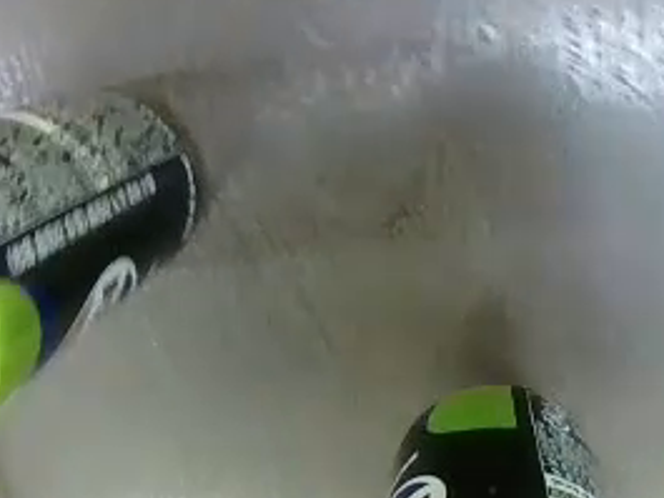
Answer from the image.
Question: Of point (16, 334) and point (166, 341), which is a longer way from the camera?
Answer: point (166, 341)

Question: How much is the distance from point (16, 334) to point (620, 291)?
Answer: 159 millimeters

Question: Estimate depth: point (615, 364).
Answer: 241 millimeters

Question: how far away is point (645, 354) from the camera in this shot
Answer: 239 millimeters

